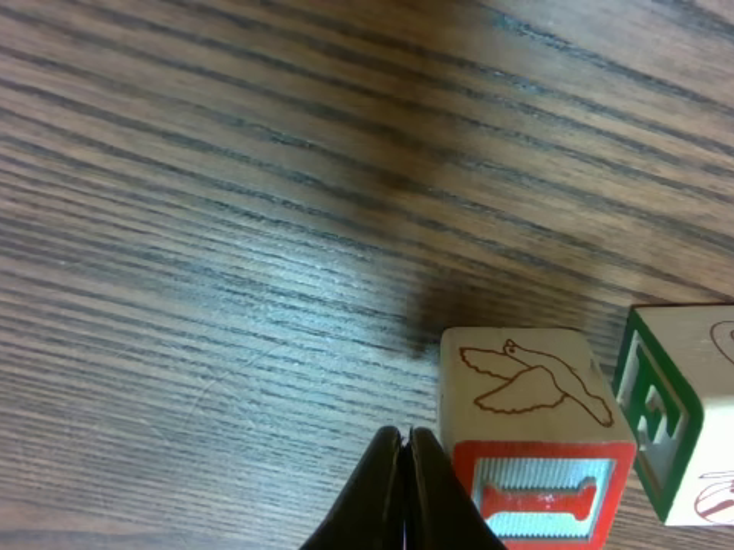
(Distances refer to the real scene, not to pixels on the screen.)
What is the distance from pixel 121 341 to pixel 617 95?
109 mm

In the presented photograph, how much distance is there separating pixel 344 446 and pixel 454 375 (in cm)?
4.6

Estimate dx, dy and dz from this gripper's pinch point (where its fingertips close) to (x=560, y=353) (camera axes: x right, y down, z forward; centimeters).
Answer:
(3.1, -1.9, 0.0)

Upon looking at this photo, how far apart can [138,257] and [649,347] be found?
0.100 metres

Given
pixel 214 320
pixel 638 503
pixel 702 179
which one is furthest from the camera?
pixel 638 503

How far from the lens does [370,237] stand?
0.310 ft

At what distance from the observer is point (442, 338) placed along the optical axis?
0.336 ft

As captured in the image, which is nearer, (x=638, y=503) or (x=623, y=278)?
(x=623, y=278)

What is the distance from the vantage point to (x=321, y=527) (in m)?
0.060

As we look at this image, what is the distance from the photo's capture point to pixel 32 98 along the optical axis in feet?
0.283

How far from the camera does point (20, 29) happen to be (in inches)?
3.19

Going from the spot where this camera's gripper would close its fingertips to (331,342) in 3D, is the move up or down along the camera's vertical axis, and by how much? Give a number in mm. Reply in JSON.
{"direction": "up", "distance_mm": 20}

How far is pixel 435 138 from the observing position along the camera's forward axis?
0.084 metres

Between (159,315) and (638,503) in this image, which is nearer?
(159,315)

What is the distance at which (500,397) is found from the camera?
0.085 m

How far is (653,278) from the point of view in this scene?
94 mm

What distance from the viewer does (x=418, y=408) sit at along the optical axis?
0.115 m

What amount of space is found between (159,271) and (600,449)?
87 millimetres

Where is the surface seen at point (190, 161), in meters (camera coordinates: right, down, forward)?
(-0.031, -0.020, 0.090)

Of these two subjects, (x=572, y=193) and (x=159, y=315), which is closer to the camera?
(x=572, y=193)

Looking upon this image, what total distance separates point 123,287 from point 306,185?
4.5 centimetres

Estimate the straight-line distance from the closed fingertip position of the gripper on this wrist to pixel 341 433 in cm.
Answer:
2.9

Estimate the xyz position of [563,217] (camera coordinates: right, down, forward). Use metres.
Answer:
(0.036, -0.011, 0.089)

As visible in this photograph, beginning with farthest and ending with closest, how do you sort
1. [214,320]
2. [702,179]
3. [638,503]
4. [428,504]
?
[638,503]
[214,320]
[702,179]
[428,504]

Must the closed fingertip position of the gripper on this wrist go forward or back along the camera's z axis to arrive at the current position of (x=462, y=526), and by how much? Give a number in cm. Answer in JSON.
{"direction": "back", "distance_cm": 3.7}

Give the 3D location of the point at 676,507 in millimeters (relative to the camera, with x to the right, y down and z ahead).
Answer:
(54, 41, 82)

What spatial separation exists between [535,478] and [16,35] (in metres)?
0.110
